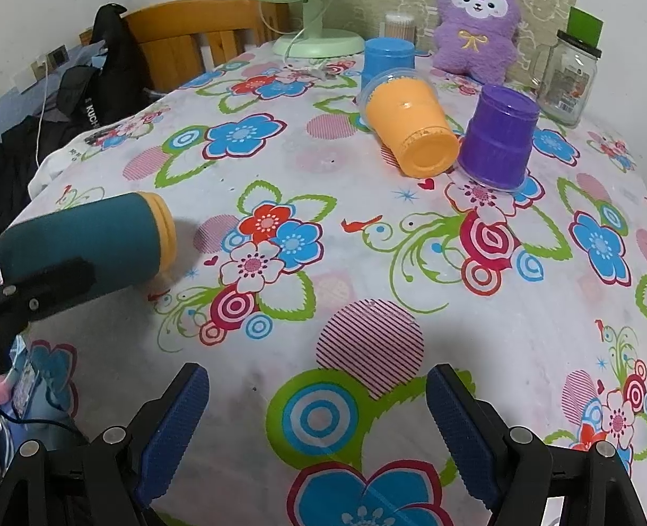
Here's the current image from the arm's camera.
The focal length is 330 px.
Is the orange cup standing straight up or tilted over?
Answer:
Tilted over
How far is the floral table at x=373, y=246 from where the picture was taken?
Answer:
Approximately 22 cm
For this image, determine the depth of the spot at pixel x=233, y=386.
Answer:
Approximately 16 cm
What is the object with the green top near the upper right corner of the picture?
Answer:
It is a clear glass jar with a handle.
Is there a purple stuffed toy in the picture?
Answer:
Yes, there is
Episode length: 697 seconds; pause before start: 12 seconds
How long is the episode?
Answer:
The episode is 697 seconds long.
